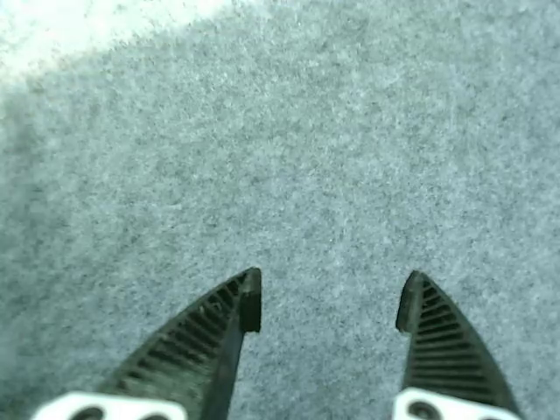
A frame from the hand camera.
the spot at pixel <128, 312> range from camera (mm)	135
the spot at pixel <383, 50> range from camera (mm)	176
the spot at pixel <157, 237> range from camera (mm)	142
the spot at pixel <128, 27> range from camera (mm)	159
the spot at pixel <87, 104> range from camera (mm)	149
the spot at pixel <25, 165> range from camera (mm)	141
